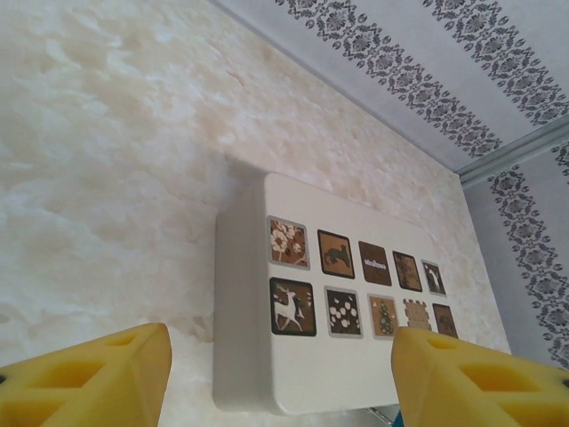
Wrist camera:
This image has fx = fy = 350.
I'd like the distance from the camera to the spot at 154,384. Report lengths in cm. 8.4 cm, roughly.
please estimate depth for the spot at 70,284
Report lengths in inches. It's roughly 9.5 in from the lens.
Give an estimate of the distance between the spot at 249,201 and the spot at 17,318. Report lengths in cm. Approximately 17.4 cm.
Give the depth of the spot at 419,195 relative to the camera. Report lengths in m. Looks like 0.641 m.
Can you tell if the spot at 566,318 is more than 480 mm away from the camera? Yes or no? yes
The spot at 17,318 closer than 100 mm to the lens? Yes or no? no
